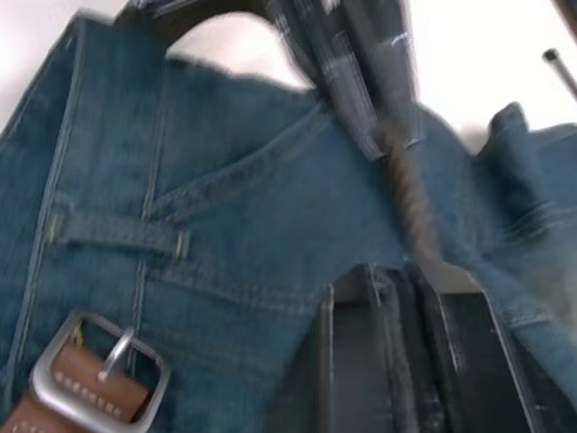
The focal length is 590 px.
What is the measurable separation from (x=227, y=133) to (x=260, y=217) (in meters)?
0.047

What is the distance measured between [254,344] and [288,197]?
8.1 centimetres

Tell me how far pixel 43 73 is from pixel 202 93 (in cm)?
6.9

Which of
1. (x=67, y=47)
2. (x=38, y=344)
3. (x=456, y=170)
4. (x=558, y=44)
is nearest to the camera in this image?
(x=38, y=344)

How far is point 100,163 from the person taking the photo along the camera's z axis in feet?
0.825

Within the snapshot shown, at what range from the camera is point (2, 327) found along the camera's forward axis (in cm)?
20.9

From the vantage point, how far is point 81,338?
0.672 ft

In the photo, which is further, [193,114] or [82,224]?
[193,114]

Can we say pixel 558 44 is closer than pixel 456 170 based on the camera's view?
No

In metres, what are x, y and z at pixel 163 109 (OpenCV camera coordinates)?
(-0.056, -0.049, 0.276)

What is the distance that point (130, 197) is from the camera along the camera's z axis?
24.8 centimetres

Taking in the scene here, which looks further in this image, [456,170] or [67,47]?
[456,170]

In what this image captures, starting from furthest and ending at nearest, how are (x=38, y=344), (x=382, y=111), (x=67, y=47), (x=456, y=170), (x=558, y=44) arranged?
(x=558, y=44), (x=456, y=170), (x=67, y=47), (x=38, y=344), (x=382, y=111)

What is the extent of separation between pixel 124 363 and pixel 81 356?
16 millimetres

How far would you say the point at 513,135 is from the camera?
35.5cm

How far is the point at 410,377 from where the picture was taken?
64 mm

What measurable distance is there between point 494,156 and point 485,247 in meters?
0.066

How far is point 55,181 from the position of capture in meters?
0.242

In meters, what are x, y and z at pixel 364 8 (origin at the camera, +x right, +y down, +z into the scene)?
(0.021, -0.057, 0.160)

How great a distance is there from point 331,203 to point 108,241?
0.114 meters

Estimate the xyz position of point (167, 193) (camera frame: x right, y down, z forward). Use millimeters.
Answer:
(-51, -10, 259)

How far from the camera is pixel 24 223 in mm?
234

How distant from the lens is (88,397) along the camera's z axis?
191mm
